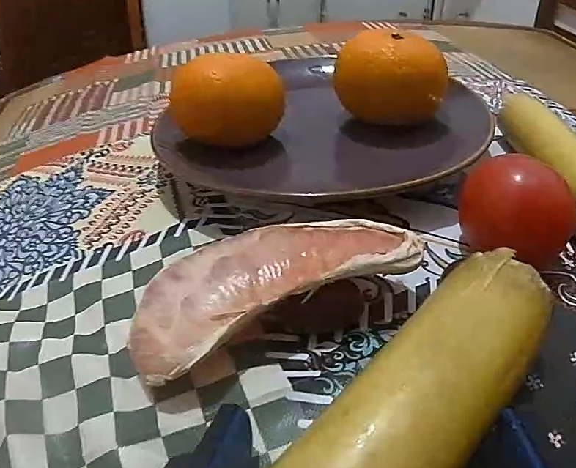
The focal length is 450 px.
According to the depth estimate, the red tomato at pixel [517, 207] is 14.7 centimeters from the camera.
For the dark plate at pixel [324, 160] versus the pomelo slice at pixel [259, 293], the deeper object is the dark plate.
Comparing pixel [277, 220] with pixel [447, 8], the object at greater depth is pixel [447, 8].
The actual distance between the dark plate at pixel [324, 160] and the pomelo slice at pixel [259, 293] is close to 11.2 centimeters.
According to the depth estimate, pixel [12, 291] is 19.5 centimeters from the camera.
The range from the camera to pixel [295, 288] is 14.4 centimeters.
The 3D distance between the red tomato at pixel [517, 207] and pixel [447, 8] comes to 229.5 centimeters.
